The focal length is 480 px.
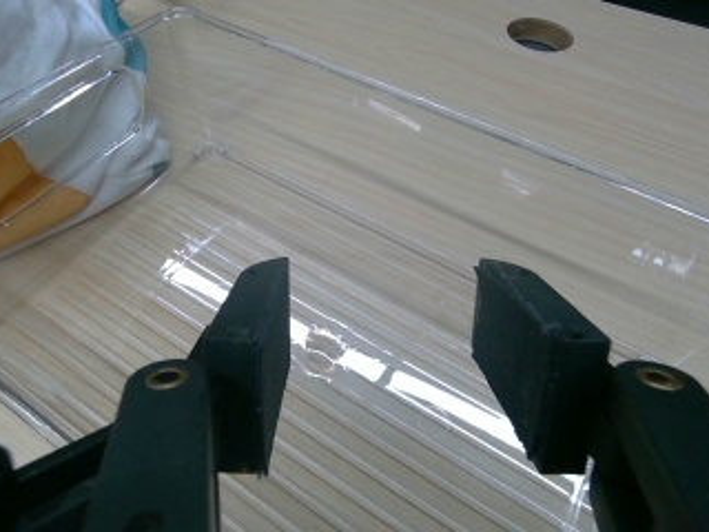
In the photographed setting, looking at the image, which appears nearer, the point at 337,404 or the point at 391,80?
the point at 337,404

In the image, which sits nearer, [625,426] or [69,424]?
[625,426]

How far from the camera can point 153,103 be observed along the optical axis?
0.295 m

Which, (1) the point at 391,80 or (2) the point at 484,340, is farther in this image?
(1) the point at 391,80

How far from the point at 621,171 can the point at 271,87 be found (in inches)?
8.56

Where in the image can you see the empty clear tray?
(492, 142)

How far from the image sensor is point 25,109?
0.581 ft

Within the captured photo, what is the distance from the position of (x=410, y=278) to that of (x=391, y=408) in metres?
0.064

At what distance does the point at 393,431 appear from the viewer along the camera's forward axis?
0.603ft

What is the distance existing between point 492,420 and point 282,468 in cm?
8.3

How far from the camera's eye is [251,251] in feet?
0.757

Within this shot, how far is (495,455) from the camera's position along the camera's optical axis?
181mm

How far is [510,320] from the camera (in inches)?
3.43

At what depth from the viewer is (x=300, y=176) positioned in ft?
0.860

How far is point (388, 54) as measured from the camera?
33.8 cm

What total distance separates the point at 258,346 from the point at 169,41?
0.334 m

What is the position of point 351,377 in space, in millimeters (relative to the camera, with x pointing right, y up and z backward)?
(-1, -45, -196)

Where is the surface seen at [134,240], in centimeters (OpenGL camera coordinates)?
(-10.7, 1.2, -23.0)
